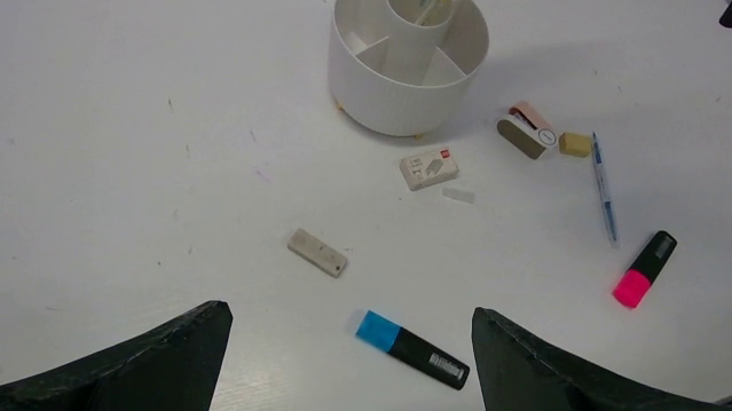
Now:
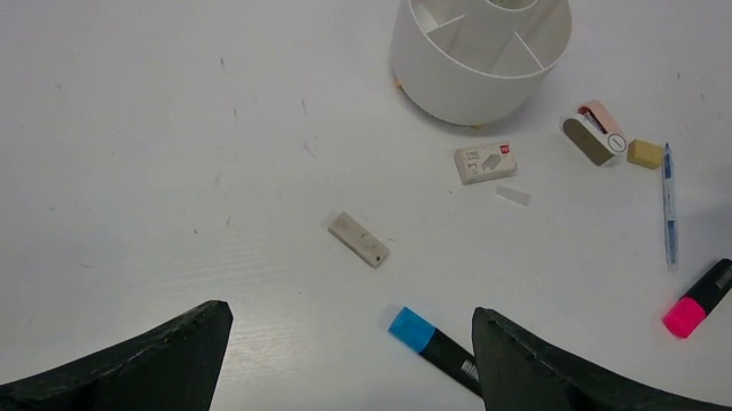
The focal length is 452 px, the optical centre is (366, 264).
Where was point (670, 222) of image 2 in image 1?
[607, 203]
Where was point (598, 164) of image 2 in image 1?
[533, 158]
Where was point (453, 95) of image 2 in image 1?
[388, 109]
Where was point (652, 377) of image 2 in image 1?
[610, 347]
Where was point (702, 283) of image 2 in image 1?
[644, 255]
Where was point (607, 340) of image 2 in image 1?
[564, 319]
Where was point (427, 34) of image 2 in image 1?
[357, 57]
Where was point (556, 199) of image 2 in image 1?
[499, 194]
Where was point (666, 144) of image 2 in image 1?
[593, 134]
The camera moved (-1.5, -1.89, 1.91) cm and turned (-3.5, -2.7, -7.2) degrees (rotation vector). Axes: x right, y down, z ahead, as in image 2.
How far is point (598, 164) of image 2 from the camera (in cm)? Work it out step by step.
Same point in image 1: (533, 158)
Lens distortion: small
Without the rotation = (533, 158) rotated by (3.5, 2.7, 7.2) degrees = (575, 150)
Disparity in x = 575 - 598 = -23 px
Pixels from centre = 575 - 366 = 209 px
Depth = (focal length * move right - pixels from centre * move ahead) / disparity = (452 * (-1.5) - 209 * 1.91) / (-23) = (-678 - 399.19) / (-23) = -1077.19 / (-23) = 46.8 cm
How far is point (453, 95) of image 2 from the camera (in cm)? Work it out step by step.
Same point in image 1: (388, 109)
Lens distortion: small
Without the rotation = (388, 109) rotated by (3.5, 2.7, 7.2) degrees = (432, 82)
Disparity in x = 432 - 453 = -21 px
Pixels from centre = 432 - 366 = 66 px
Depth = (focal length * move right - pixels from centre * move ahead) / disparity = (452 * (-1.5) - 66 * 1.91) / (-21) = (-678 - 126.06) / (-21) = -804.06 / (-21) = 38.3 cm
